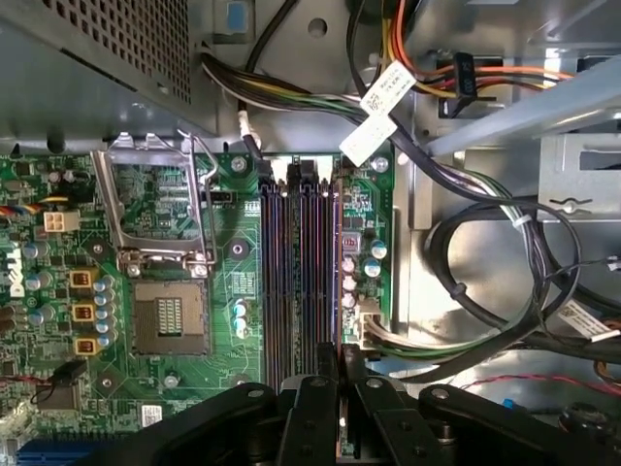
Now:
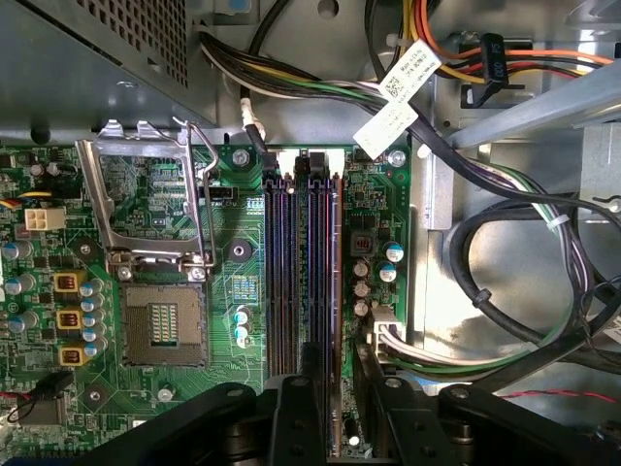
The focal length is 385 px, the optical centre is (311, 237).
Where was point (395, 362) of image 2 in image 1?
[378, 348]
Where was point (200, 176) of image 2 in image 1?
[202, 181]
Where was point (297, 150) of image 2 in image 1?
[290, 158]
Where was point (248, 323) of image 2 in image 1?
[247, 315]
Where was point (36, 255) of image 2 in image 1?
[52, 254]
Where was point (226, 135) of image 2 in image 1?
[225, 144]
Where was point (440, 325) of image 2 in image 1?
[423, 317]
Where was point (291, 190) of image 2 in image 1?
[284, 194]
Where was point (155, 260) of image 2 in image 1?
[161, 258]
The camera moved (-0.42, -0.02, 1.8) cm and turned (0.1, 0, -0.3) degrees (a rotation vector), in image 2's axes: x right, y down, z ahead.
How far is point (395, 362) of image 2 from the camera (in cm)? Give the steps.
Same point in image 1: (378, 348)
Lens distortion: small
Without the rotation = (378, 348) rotated by (-0.1, 0, 0.3) degrees = (377, 349)
Disparity in x = 377 - 395 = -18 px
Pixels from centre = 377 - 311 = 66 px
Depth = (focal length * move right - pixels from centre * move ahead) / disparity = (385 * (-0.42) - 66 * 1.8) / (-18) = (-161.7 - 118.8) / (-18) = -280.5 / (-18) = 15.6 cm
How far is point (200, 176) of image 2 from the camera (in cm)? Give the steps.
Same point in image 1: (202, 181)
Lens distortion: small
Without the rotation = (202, 181) rotated by (-0.1, 0, 0.3) degrees = (202, 181)
Disparity in y = 181 - 176 = 5 px, too small to triangulate
Depth by eye ~ 16.7 cm
